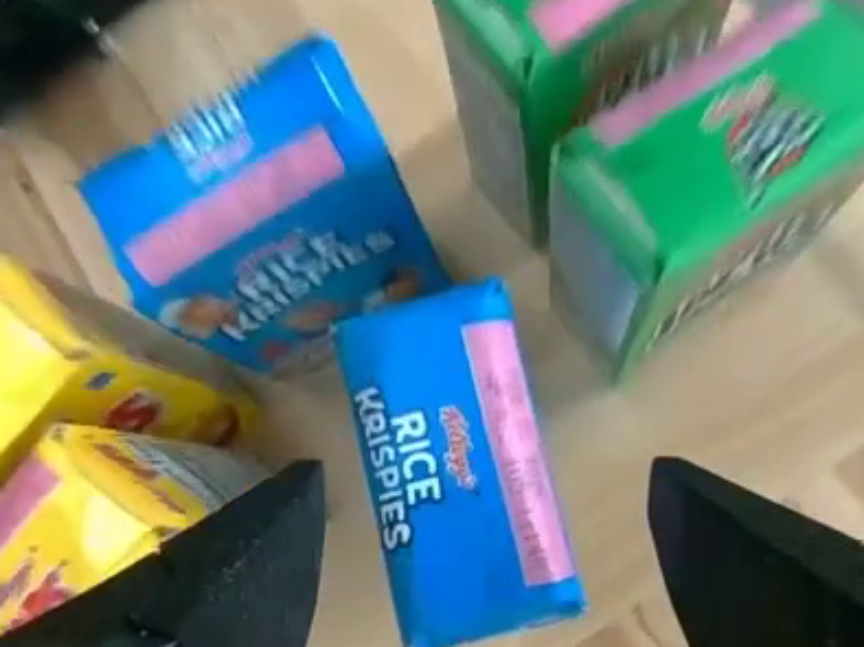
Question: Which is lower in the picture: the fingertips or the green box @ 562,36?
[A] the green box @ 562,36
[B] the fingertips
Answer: [B]

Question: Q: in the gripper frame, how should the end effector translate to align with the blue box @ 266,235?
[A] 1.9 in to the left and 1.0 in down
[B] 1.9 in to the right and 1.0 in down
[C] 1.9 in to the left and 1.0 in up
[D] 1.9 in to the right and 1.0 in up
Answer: [C]

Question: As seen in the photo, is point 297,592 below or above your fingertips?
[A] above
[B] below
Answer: [B]

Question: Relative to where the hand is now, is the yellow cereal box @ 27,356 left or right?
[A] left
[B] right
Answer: [A]

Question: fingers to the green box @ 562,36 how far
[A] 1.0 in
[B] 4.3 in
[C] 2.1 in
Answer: [B]

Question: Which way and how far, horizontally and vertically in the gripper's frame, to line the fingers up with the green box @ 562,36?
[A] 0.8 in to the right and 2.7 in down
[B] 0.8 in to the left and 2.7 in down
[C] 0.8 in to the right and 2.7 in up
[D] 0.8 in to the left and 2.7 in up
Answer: [C]

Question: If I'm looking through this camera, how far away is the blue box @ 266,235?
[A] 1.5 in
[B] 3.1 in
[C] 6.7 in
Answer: [C]

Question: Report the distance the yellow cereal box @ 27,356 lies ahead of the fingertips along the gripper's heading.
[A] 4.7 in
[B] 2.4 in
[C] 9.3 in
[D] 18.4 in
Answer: [B]

